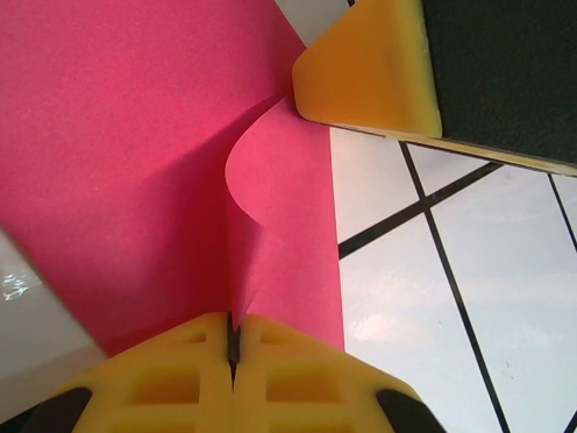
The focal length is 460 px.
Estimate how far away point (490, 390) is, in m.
0.148
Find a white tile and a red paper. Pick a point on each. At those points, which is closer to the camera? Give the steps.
White tile: at (506, 240), depth ≈ 17.4 cm
Red paper: at (85, 42), depth ≈ 9.7 cm
Depths: 9.7 < 17.4
Closer to the camera: red paper
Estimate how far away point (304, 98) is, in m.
0.114
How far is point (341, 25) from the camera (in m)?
0.101
